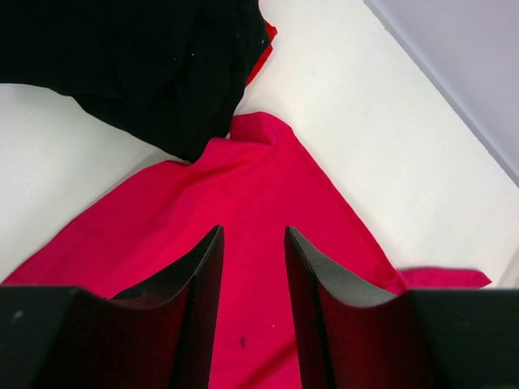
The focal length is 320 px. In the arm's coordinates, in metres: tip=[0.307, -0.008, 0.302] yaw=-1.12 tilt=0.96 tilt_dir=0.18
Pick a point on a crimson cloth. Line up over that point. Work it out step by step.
Crimson cloth: at (256, 184)
Going straight down, the gripper lands at: (178, 217)
Offset right in the picture ~ 0.107 m
Offset up in the picture ~ 0.045 m
Picture right, in the arm's axes = (cos(yaw), sin(yaw)) = (cos(-1.12), sin(-1.12)) = (0.436, -0.900)
Picture up, in the arm's axes = (-sin(yaw), cos(yaw)) = (0.900, 0.436)
Move = offset right * picture right + offset up * picture up = 0.107 * (0.436, -0.900) + 0.045 * (0.900, 0.436) = (0.087, -0.077) m
New position = tip + move = (0.307, -0.008) + (0.087, -0.077) = (0.394, -0.085) m
Length of the move = sqrt(0.087**2 + (-0.077)**2) = 0.116 m
Lined up already (within 0.02 m)? 0.116 >= 0.02, so no
